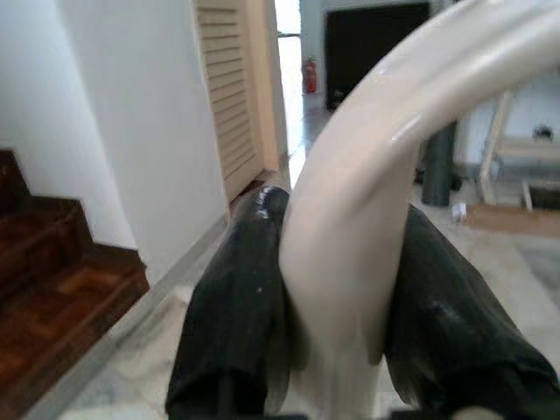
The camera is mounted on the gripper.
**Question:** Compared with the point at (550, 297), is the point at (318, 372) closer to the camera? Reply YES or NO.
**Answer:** YES

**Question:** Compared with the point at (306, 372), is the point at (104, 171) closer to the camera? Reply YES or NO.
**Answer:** NO

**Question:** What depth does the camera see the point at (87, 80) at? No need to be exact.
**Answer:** approx. 0.86 m

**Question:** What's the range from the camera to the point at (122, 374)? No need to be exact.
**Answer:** approx. 0.93 m

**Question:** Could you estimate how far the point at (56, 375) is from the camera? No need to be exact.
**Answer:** approx. 0.84 m

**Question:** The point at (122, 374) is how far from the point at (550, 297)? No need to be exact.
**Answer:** approx. 1.22 m

